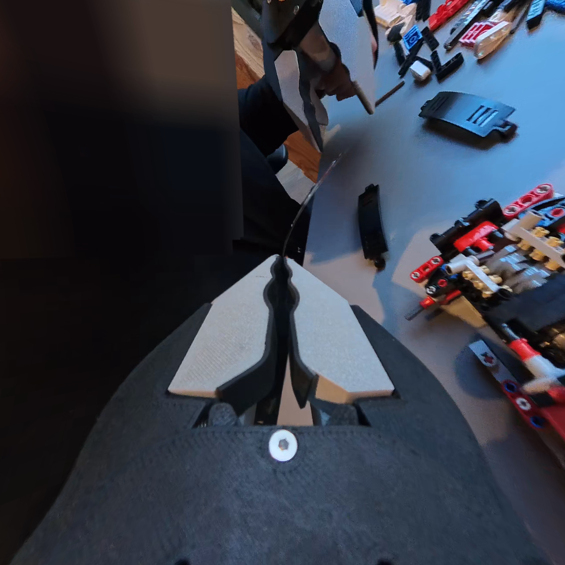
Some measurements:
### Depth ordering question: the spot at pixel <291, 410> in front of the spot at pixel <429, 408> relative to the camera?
no

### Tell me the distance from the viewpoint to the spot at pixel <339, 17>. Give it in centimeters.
approx. 18.5cm

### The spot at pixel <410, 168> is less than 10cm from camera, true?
no

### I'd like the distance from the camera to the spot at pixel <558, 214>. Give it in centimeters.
approx. 12.9cm

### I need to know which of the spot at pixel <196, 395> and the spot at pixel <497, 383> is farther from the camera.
the spot at pixel <497, 383>

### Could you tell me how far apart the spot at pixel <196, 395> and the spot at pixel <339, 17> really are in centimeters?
approx. 27.5cm

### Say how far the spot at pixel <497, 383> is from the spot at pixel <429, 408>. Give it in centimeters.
approx. 12.8cm

